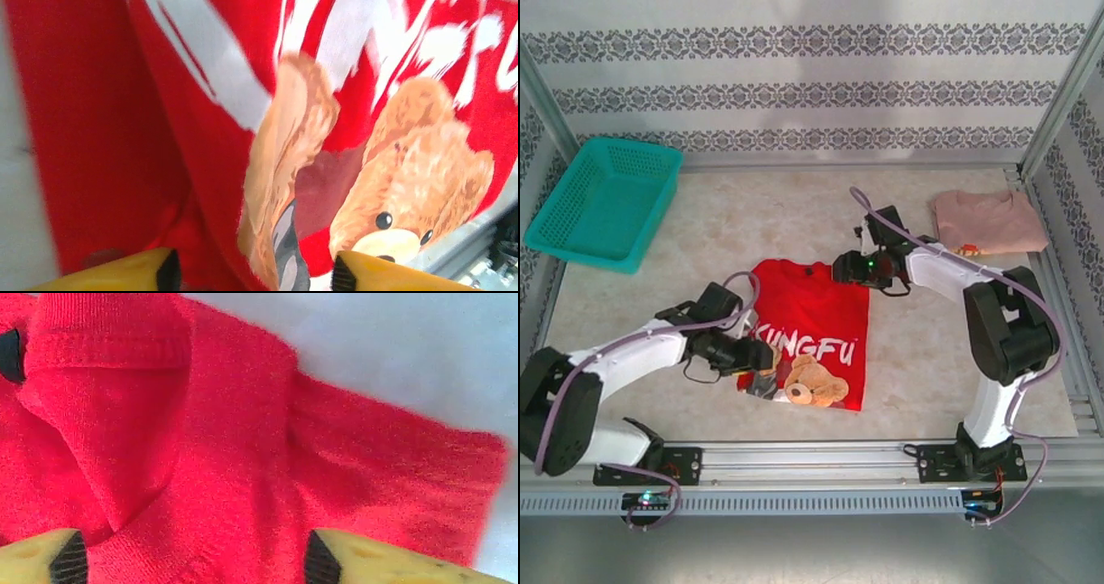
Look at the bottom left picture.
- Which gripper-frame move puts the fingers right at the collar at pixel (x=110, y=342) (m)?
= left: 0.024, up: 0.029 and forward: 0.049
